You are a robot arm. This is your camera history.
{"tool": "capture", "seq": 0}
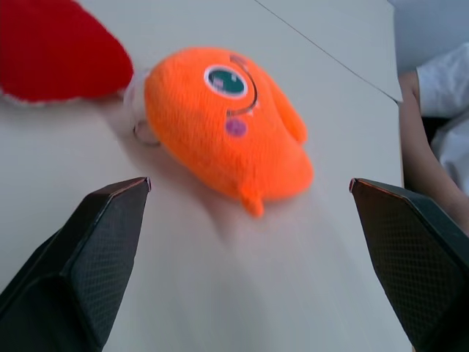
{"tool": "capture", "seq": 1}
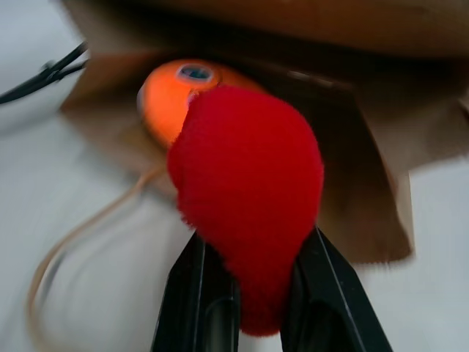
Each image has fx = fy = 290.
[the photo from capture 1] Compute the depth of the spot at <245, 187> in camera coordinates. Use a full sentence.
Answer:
In camera coordinates, the spot at <245, 187> has a depth of 6.0 centimetres.
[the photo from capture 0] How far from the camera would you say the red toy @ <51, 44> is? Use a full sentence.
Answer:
The depth of the red toy @ <51, 44> is 14.1 centimetres.
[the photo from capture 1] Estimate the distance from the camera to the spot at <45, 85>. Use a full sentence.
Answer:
The estimated depth of the spot at <45, 85> from the camera is 19.7 centimetres.
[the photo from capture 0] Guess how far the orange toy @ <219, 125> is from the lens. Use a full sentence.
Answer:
From the lens, the orange toy @ <219, 125> is about 13.7 centimetres away.
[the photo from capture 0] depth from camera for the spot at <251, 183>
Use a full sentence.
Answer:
As far as I can tell, the spot at <251, 183> is 14.7 centimetres from the camera.
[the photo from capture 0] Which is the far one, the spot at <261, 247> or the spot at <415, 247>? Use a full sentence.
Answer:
Measured from the camera, the farther of the spot at <261, 247> and the spot at <415, 247> is the spot at <261, 247>.
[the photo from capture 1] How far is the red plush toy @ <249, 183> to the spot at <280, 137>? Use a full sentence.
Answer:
In the real scene, the red plush toy @ <249, 183> and the spot at <280, 137> are separated by 1.3 centimetres, point to point.
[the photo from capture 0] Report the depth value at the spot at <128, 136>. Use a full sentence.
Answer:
The picture puts the spot at <128, 136> at a depth of 16.8 centimetres.
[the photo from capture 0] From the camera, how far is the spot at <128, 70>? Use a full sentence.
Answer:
From where the picture was taken, the spot at <128, 70> is about 16.7 centimetres away.
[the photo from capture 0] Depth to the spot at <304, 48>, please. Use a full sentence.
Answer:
From the lens, the spot at <304, 48> is about 33.2 centimetres away.
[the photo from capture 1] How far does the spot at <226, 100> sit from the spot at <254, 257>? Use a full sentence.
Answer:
The real-world distance between the spot at <254, 257> and the spot at <226, 100> is approximately 3.6 centimetres.
